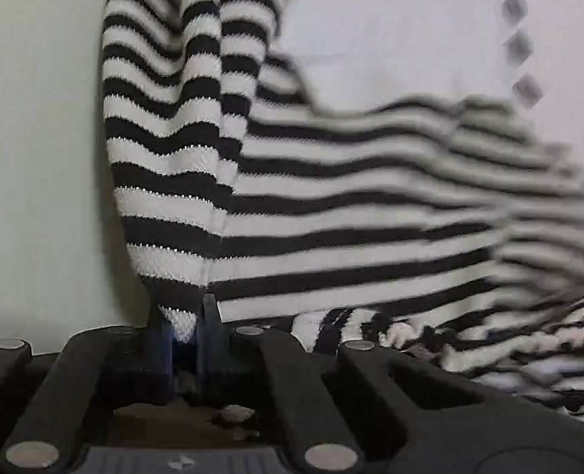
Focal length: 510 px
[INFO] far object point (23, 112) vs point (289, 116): point (289, 116)
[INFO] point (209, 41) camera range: 16.7 cm
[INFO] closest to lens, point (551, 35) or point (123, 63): point (123, 63)
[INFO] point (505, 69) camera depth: 28.8 cm
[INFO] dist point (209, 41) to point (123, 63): 3.2 cm
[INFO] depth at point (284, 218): 19.1 cm
